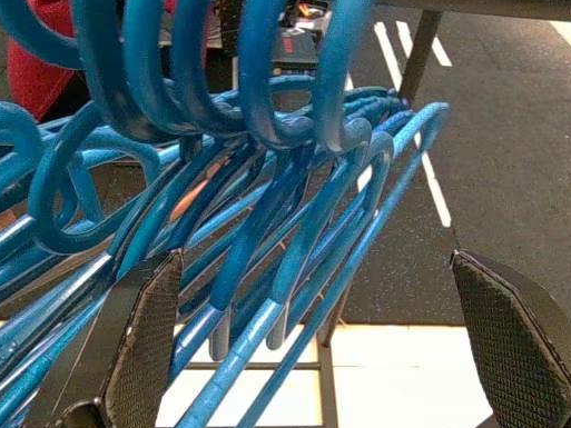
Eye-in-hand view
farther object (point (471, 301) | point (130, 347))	point (471, 301)
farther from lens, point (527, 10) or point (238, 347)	point (238, 347)
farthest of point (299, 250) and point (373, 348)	point (373, 348)
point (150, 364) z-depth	84 millimeters
